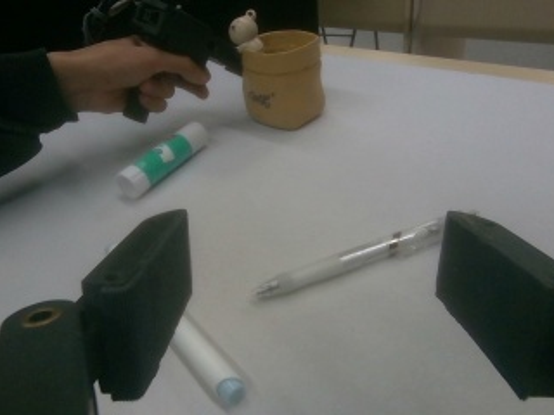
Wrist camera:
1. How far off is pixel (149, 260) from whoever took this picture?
0.07 m
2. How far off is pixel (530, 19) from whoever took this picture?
1.42 m
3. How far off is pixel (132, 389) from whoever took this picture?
0.07 m
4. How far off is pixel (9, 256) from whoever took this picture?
0.28 m
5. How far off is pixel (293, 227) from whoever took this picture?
0.26 m
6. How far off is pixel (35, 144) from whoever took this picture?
0.33 m
